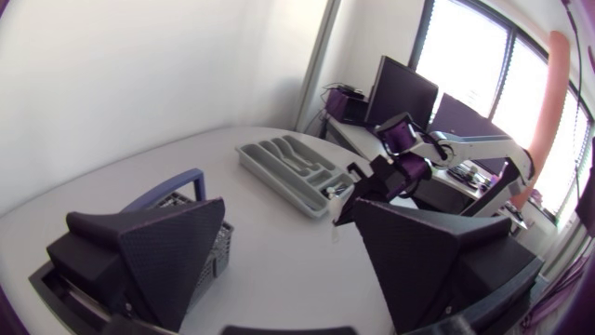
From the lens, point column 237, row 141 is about 0.850 meters away.
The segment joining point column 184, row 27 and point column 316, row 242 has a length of 0.763 meters.
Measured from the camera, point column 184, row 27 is 0.547 meters away.
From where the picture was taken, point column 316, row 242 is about 0.491 meters away.
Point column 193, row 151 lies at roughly 0.706 meters from the camera.
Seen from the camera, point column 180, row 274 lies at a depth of 0.060 meters.
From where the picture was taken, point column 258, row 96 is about 1.094 meters away.
